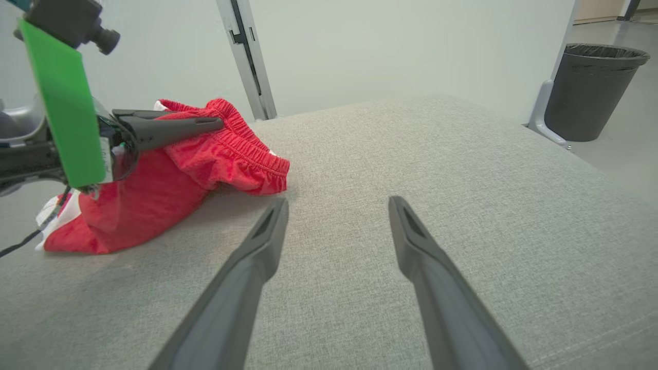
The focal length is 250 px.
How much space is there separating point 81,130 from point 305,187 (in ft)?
0.640

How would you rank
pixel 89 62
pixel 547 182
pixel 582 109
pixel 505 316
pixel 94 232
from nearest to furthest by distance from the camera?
pixel 505 316 < pixel 94 232 < pixel 547 182 < pixel 89 62 < pixel 582 109

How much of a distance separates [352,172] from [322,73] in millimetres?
593

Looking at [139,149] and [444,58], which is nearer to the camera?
[139,149]

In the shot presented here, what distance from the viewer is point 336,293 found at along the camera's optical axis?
202mm

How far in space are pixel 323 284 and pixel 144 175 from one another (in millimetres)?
191

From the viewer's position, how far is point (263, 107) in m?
0.837

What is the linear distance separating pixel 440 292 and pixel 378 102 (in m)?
0.481

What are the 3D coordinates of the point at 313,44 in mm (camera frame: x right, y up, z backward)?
(-45, 416, -746)

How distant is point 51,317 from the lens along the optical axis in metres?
0.204

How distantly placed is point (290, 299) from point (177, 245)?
0.428ft

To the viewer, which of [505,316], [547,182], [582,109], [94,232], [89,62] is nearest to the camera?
[505,316]

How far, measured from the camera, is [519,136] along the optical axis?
0.351 m

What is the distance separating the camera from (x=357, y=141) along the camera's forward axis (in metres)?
0.368

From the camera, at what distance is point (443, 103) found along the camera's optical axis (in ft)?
1.553

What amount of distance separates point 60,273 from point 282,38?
0.722 metres

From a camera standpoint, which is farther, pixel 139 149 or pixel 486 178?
pixel 486 178

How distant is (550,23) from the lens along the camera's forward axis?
75.0 centimetres

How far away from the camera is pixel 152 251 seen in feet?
0.801

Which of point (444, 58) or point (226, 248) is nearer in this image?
point (226, 248)

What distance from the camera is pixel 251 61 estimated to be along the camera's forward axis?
2.481 ft

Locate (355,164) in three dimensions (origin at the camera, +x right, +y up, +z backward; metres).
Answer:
(0.034, 0.025, -0.320)

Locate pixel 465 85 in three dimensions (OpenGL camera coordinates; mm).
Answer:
(472, 340, -859)
